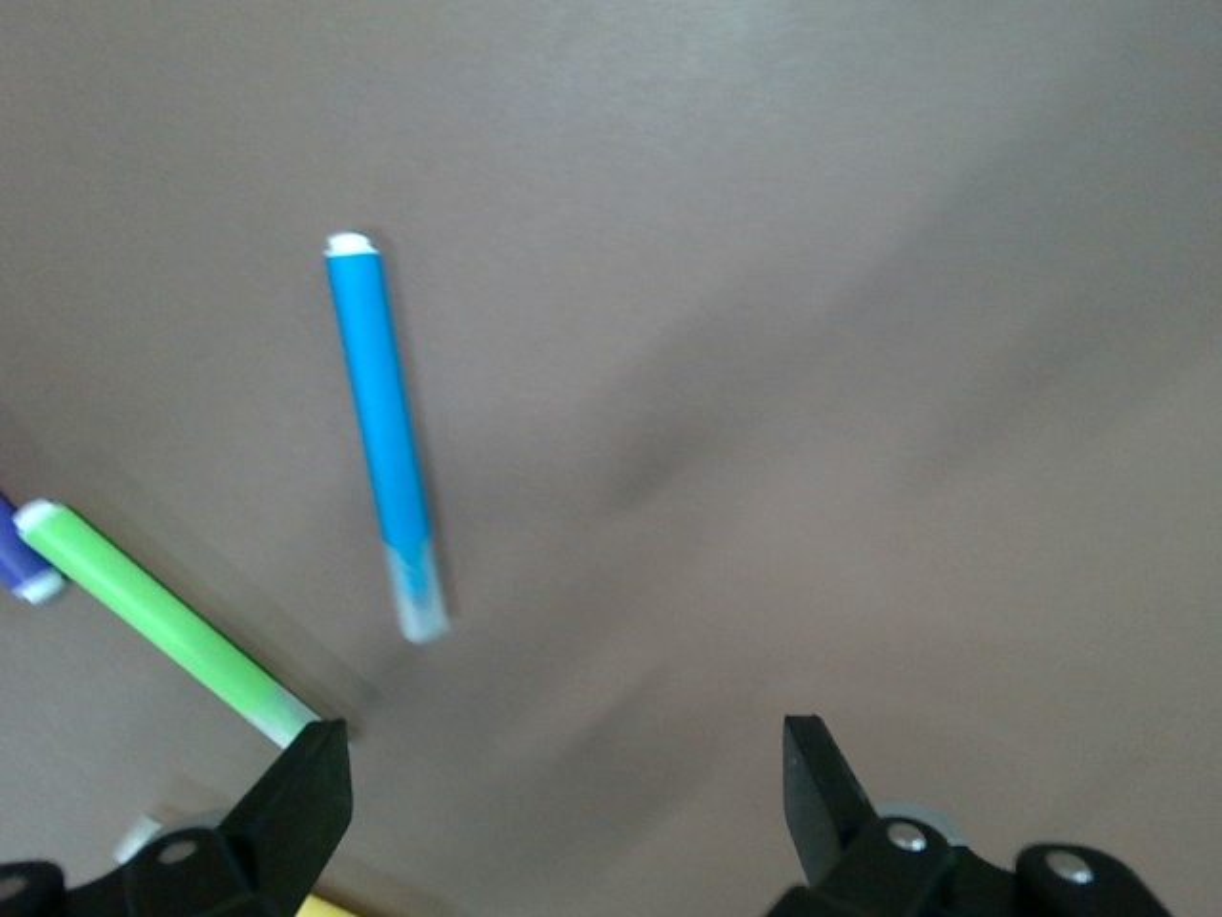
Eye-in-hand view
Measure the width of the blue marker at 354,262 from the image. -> about 1.5 centimeters
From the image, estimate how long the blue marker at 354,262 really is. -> about 13.5 centimeters
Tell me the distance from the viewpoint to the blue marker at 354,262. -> about 21.2 centimeters
